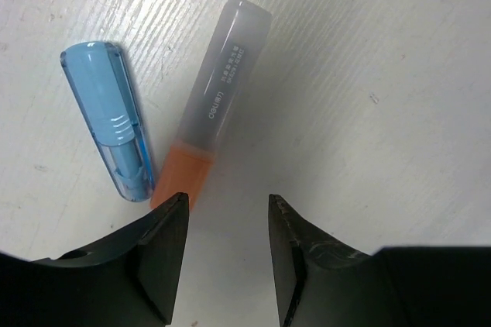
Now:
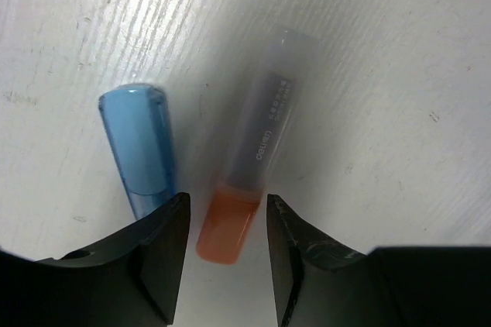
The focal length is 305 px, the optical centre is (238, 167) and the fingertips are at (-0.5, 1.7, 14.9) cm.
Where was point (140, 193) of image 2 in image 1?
[109, 144]
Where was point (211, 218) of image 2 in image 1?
[166, 171]
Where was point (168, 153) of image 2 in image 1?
[129, 105]
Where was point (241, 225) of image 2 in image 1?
[193, 180]
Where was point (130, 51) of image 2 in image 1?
[100, 8]
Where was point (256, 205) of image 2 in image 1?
[209, 164]
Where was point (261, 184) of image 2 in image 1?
[214, 143]
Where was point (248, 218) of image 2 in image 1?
[201, 175]
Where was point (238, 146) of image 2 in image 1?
[193, 105]
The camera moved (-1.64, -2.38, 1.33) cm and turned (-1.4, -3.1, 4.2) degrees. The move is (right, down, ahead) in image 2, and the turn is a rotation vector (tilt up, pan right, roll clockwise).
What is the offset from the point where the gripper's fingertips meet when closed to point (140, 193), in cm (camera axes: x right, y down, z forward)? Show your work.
Match in image 1: (109, 144)
Lens distortion: small
Without the rotation = (109, 144) rotated by (1.4, 3.1, -4.2) degrees = (126, 146)
Parallax in y = 146 - 193 = -47 px
Pixels from centre = 146 - 167 = -21 px
Depth = (focal length * move down - pixels from centre * move ahead) / parallax = (305 * (-2.38) - (-21) * 1.33) / (-47) = (-725.9 - (-27.93)) / (-47) = -697.97 / (-47) = 14.9 cm
Right of the camera = (x - centre x) * depth / focal length = (140 - 238) * 14.9 / 305 = -4.8 cm
Down from the camera = (y - centre y) * depth / focal length = (193 - 167) * 14.9 / 305 = 1.3 cm
From the fingertips = (right, down, depth) - fingertips = (-4.8, 1.3, 14.9) - (-0.5, 1.7, 14.9) = (-4.3, -0.4, 0.0) cm
Between the fingers? maybe
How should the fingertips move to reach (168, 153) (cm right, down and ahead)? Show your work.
Match in image 1: (129, 105)
Lens distortion: small
Without the rotation = (129, 105) rotated by (1.4, 3.1, -4.2) degrees = (142, 106)
Parallax in y = 106 - 153 = -47 px
Pixels from centre = 106 - 167 = -61 px
Depth = (focal length * move down - pixels from centre * move ahead) / parallax = (305 * (-2.38) - (-61) * 1.33) / (-47) = (-725.9 - (-81.13)) / (-47) = -644.77 / (-47) = 13.7 cm
Right of the camera = (x - centre x) * depth / focal length = (168 - 238) * 13.7 / 305 = -3.1 cm
Down from the camera = (y - centre y) * depth / focal length = (153 - 167) * 13.7 / 305 = -0.6 cm
From the fingertips = (right, down, depth) - fingertips = (-3.1, -0.6, 13.7) - (-0.5, 1.7, 14.9) = (-2.6, -2.3, -1.2) cm
Between the fingers? no
